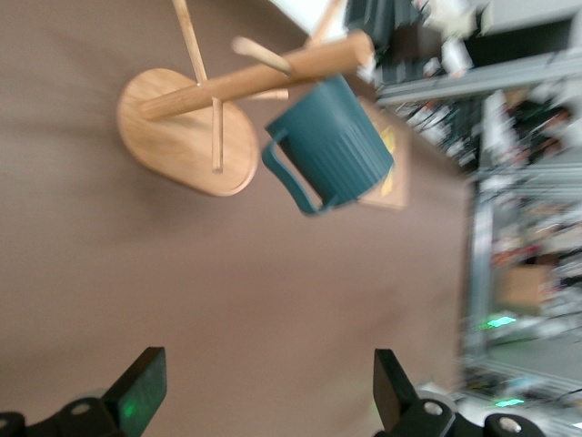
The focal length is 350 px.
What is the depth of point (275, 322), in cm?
63.5
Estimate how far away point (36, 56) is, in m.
0.33
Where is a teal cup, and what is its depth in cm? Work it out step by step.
Pixel: (326, 134)
Endpoints: (293, 106), (360, 195)
Size in the image = √((360 − 293)² + (195 − 106)²) = 111 px
Real size ≈ 9.2 cm
Distance = focal length × real size ÷ size in the image = 350 × 9.2 ÷ 111 = 29.0 cm
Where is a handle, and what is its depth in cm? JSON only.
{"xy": [271, 161], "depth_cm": 29.0}
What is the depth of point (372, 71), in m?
0.90
